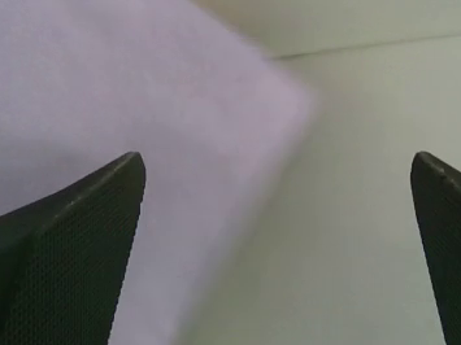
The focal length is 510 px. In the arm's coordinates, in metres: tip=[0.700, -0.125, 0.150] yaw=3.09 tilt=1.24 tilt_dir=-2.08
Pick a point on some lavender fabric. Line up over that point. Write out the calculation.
Lavender fabric: pixel (30, 55)
Where the gripper would land: (99, 164)
Gap right in the picture ≈ -0.031 m
Gap up in the picture ≈ 0.039 m
Picture right, in the arm's axes = (cos(yaw), sin(yaw)) = (cos(3.09), sin(3.09)) = (-0.999, 0.052)
Picture up, in the arm's axes = (-sin(yaw), cos(yaw)) = (-0.052, -0.999)
Move = gap right × picture right + gap up × picture up = -0.031 × (-0.999, 0.052) + 0.039 × (-0.052, -0.999) = (0.029, -0.041) m
New position = tip + move = (0.700, -0.125) + (0.029, -0.041) = (0.729, -0.166) m
Distance to move = √(0.029² + (-0.041)²) = 0.050 m
Lined up to begin with (within 0.02 m)? 0.050 ≥ 0.02, so no
